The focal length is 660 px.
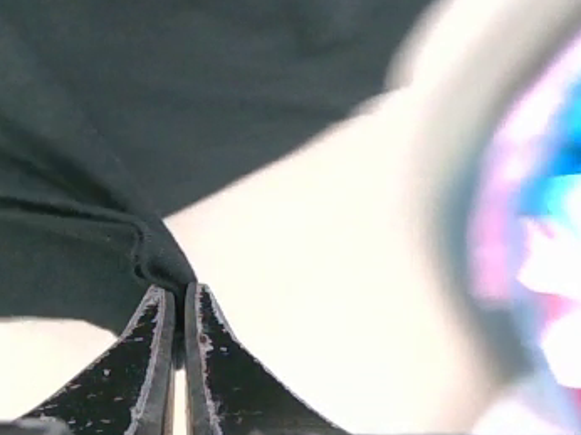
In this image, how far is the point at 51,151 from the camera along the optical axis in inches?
9.06

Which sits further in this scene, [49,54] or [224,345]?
[49,54]

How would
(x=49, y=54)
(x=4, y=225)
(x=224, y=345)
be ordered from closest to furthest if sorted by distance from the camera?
(x=224, y=345) < (x=4, y=225) < (x=49, y=54)

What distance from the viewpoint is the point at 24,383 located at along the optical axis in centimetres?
27.5

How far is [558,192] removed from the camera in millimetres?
389

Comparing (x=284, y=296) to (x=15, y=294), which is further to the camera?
(x=284, y=296)

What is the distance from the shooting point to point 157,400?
0.274 feet

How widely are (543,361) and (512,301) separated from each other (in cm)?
3.6

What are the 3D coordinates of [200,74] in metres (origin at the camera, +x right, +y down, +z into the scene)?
(-0.042, -0.067, 0.305)

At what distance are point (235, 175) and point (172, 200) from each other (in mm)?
37

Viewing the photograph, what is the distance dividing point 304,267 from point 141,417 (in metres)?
0.29

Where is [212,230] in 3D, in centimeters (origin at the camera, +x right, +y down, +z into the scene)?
(-3.9, 0.7, 32.5)

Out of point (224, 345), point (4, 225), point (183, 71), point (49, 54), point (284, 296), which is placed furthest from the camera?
point (284, 296)

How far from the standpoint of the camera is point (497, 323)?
47.2cm

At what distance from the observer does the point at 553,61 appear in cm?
44.7

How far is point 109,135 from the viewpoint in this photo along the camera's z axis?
0.28 metres

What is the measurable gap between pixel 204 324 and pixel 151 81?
20.4cm

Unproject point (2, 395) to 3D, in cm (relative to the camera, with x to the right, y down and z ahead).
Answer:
(-12.3, 7.7, 26.9)

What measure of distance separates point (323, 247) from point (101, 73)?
15.6cm

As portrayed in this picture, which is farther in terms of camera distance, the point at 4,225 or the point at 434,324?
the point at 434,324

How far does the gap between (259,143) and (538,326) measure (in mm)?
192

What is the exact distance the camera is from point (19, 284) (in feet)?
0.81

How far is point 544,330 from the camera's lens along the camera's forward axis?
39.0cm
